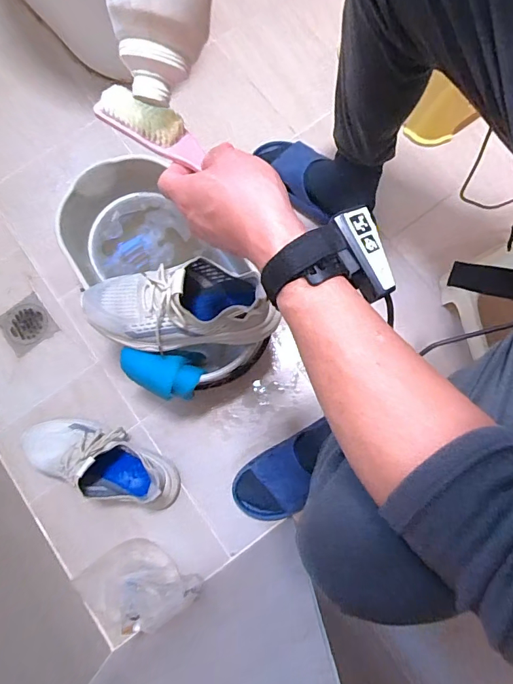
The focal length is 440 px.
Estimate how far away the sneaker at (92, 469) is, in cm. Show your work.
Edges: (22, 444), (180, 478)
Actual size parallel to the image plane ≈ 27.9 cm
Size in the image = √((180 − 22)² + (478 − 444)²) = 162 px
Depth = focal length × actual size / size in the image = 440 × 27.9 / 162 = 75.8 cm
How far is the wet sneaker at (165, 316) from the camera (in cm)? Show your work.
Edges: (83, 312), (266, 297)
Actual size parallel to the image plane ≈ 25.5 cm
Size in the image = √((266 − 83)² + (312 − 297)²) = 184 px
Depth = focal length × actual size / size in the image = 440 × 25.5 / 184 = 61.0 cm
